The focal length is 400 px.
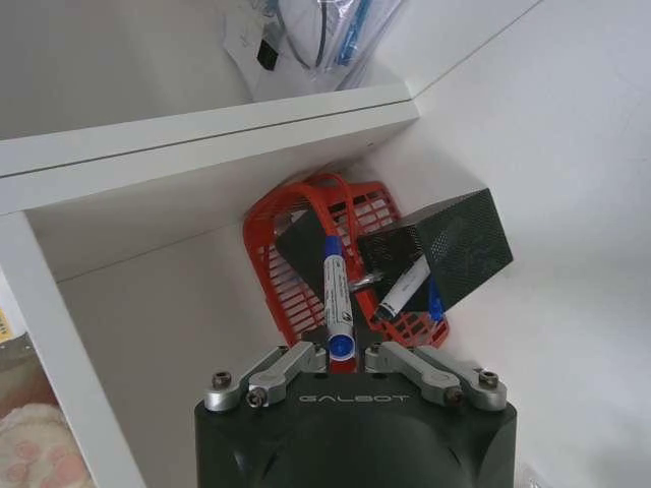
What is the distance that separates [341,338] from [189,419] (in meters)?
0.31

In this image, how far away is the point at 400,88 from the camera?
0.38 meters

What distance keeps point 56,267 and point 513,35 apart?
0.42 m

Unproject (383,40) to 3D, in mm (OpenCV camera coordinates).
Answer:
(63, -203, 388)

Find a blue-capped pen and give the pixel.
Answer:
[336, 299]

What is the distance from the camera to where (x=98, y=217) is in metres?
0.26

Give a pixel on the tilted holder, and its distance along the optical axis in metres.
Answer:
(437, 249), 0.308 metres

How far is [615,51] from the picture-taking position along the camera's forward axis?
26.0cm

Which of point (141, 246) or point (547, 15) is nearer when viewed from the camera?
point (547, 15)

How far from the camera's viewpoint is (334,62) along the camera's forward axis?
1.326 feet

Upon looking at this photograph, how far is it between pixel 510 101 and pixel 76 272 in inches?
16.94

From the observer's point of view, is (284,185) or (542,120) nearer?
(542,120)

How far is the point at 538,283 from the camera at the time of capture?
1.157 feet

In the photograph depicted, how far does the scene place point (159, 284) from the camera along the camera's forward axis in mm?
449

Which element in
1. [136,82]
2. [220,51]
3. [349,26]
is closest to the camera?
[349,26]

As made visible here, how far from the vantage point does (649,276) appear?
0.29 metres

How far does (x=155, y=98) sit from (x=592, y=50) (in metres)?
0.46

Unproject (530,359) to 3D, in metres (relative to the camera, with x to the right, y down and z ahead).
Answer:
(0.204, 0.109, 0.383)

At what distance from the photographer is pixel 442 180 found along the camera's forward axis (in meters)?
0.39
